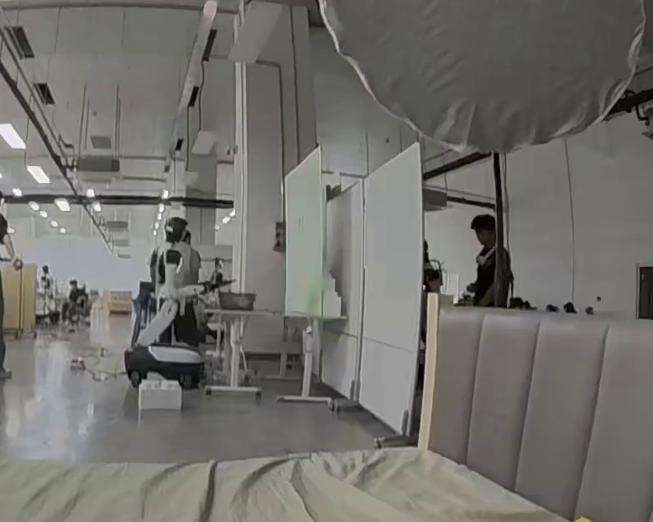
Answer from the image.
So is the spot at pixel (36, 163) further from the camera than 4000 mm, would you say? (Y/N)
Y
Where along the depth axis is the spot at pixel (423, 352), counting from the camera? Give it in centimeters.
around 280.1 cm
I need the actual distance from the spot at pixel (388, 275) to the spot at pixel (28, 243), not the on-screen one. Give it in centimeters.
around 577.1 cm
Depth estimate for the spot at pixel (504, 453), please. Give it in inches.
around 35.2 in
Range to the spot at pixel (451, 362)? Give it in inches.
around 43.5 in
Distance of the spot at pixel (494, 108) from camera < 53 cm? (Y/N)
N
